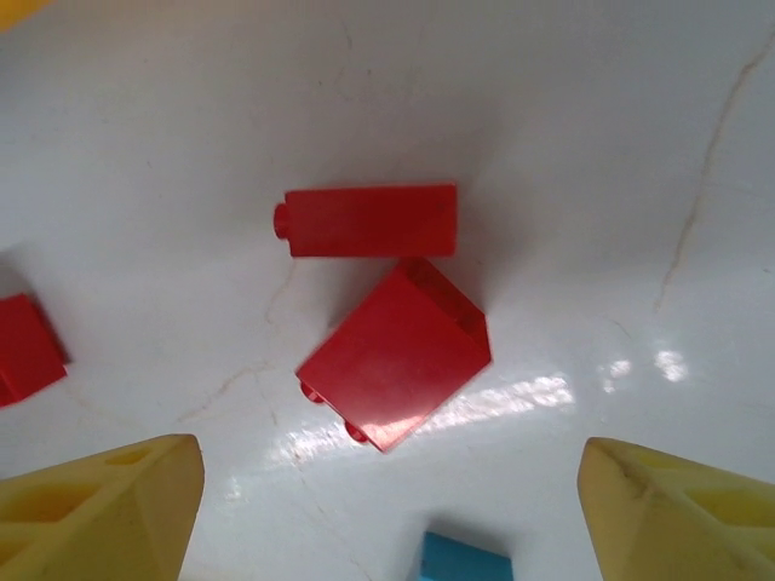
Q: Swinging the camera to the right, is the red studded plastic brick at 30,356 lost from view later or earlier than the middle of the current shot?
A: Earlier
Q: Scanning the gripper right-to-left across the camera view, does it line up with the red studded plastic brick at 30,356 before or after crossing where it is now?
A: After
